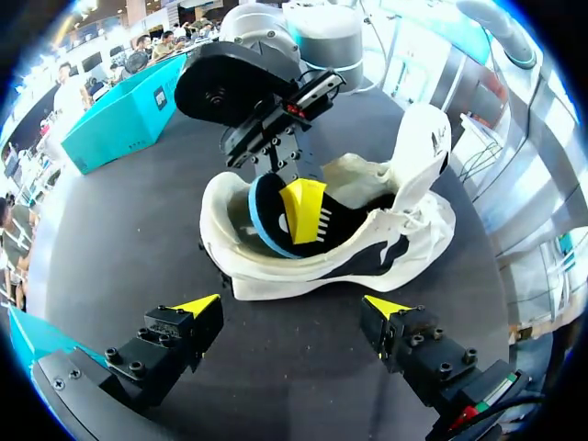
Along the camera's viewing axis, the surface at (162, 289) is 18.4 cm out.
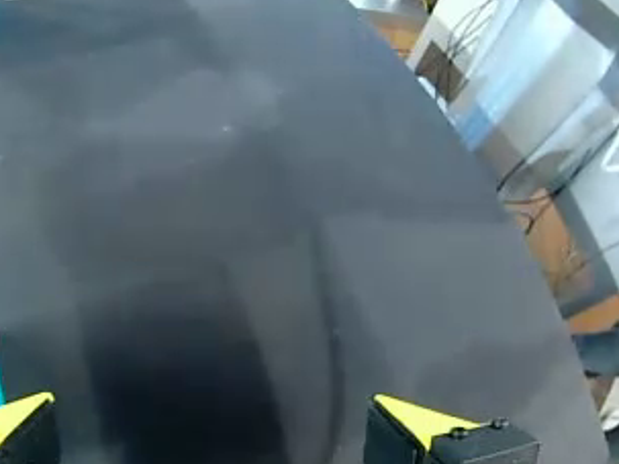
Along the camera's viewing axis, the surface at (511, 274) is 52.3 cm out.
